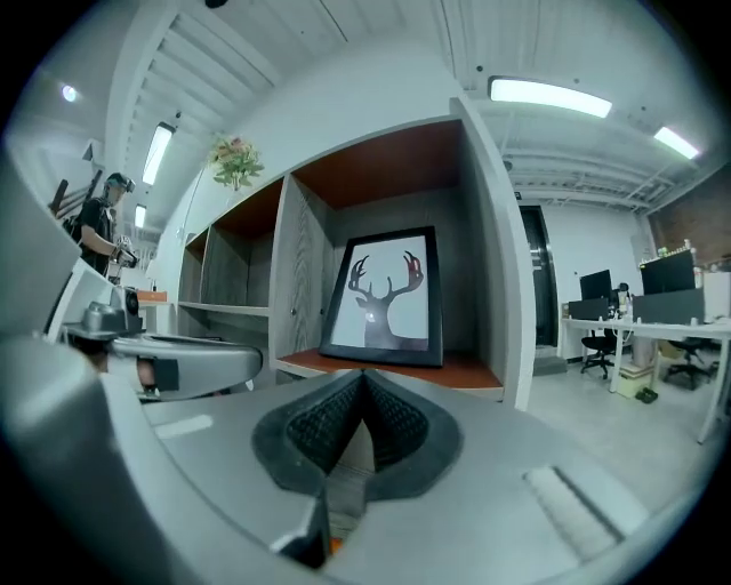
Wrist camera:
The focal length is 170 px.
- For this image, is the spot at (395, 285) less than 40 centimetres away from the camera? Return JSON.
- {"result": true}
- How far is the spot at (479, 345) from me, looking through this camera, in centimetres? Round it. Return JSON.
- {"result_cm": 19}
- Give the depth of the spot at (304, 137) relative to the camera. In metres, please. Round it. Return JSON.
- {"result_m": 0.43}
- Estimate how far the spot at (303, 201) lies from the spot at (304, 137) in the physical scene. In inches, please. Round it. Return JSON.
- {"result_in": 16}
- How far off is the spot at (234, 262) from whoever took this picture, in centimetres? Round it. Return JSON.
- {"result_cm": 41}
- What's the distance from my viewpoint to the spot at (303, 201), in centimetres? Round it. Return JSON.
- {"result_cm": 25}
